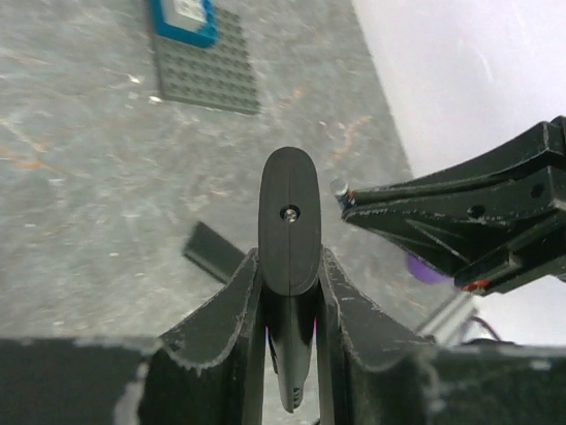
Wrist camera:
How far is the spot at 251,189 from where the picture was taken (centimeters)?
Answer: Roughly 48.1 centimeters.
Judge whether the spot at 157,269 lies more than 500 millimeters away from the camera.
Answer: Nope.
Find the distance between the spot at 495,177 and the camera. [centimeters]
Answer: Close to 23.4 centimeters.
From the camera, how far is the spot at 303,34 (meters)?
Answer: Looks like 0.651 meters.
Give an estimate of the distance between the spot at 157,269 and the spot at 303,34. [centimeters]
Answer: My estimate is 43.6 centimeters.
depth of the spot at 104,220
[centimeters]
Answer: Looks like 35.3 centimeters.
